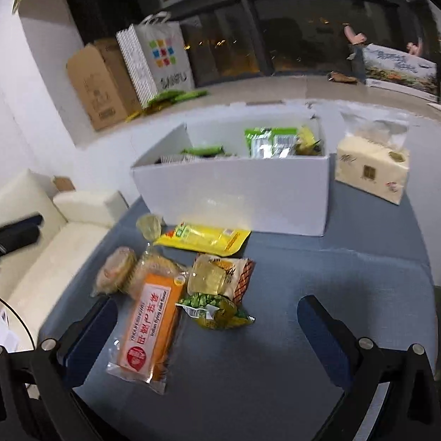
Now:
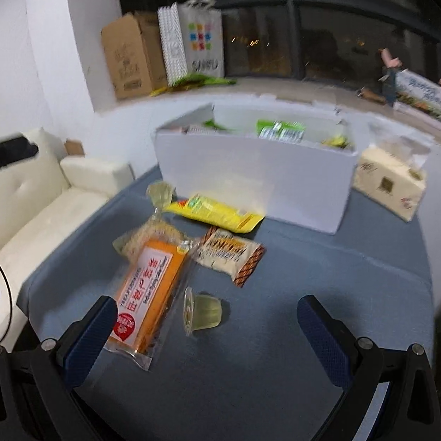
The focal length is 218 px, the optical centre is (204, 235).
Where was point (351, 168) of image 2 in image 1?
[326, 171]
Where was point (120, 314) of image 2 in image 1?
[131, 348]
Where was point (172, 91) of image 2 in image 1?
[145, 114]
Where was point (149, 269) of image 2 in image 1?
[151, 303]
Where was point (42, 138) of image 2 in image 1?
[31, 178]
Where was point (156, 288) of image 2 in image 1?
[160, 321]
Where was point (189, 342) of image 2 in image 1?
[196, 364]
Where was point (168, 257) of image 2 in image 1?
[167, 291]
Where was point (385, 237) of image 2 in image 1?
[374, 226]
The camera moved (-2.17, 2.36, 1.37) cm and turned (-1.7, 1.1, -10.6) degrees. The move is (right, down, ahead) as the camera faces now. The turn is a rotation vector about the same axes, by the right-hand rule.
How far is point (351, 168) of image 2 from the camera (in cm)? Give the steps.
Same point in image 1: (326, 171)
Lens distortion: too large to triangulate
Estimated depth: about 19.0 cm
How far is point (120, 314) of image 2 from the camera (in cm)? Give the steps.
Same point in image 1: (131, 348)
Lens distortion: too large to triangulate
Estimated depth: about 20.2 cm
